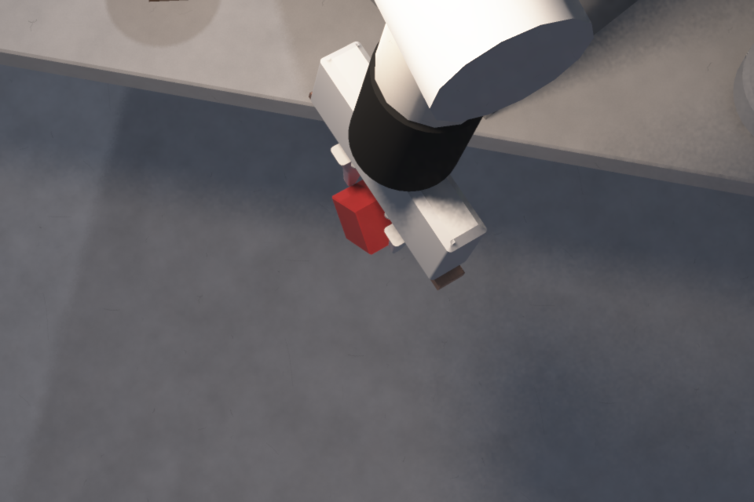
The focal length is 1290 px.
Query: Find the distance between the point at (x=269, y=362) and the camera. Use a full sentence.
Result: Relative to the camera, the point at (x=269, y=362) sits at a depth of 159 cm.
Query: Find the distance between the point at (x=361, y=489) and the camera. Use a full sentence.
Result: Relative to the camera, the point at (x=361, y=489) sits at a depth of 154 cm.
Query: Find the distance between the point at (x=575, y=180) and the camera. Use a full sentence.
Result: Relative to the camera, the point at (x=575, y=180) sits at a depth of 165 cm.
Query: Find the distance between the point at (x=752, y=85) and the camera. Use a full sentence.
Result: Relative to the camera, the point at (x=752, y=85) sits at a depth of 92 cm.
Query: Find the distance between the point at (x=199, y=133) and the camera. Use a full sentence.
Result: Relative to the camera, the point at (x=199, y=133) sits at a depth of 167 cm.
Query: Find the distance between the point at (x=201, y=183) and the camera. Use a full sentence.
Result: Relative to the camera, the point at (x=201, y=183) sits at a depth of 165 cm.
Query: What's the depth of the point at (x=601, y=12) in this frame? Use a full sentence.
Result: The point at (x=601, y=12) appears at a camera distance of 93 cm.
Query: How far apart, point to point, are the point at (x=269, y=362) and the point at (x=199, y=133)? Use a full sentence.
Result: As the crow flies, the point at (x=269, y=362) to the point at (x=199, y=133) is 32 cm.
